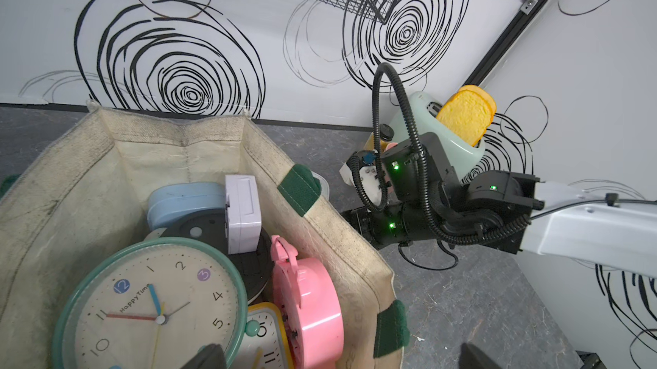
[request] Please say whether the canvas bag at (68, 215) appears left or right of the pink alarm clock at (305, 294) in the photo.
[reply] left
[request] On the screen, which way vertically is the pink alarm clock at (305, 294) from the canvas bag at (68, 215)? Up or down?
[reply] down
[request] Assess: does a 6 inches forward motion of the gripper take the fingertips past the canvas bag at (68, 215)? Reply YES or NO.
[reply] YES
